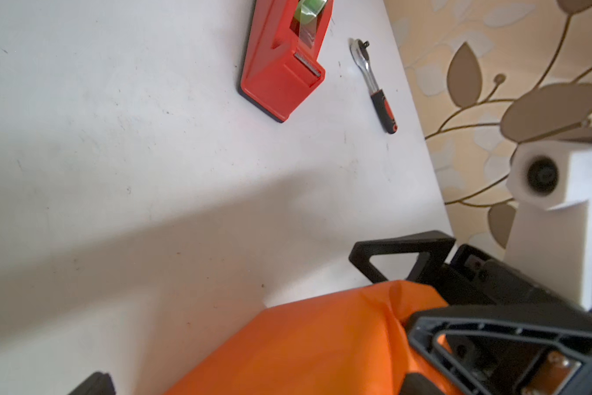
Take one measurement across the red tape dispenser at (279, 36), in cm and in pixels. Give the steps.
Actual size ≈ 7.3 cm
Edges: (250, 31), (322, 45)
Size in pixels = √((322 − 250)² + (45 − 31)²) = 73 px
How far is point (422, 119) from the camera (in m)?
0.64
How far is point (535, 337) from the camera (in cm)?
14.1
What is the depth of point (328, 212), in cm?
33.8
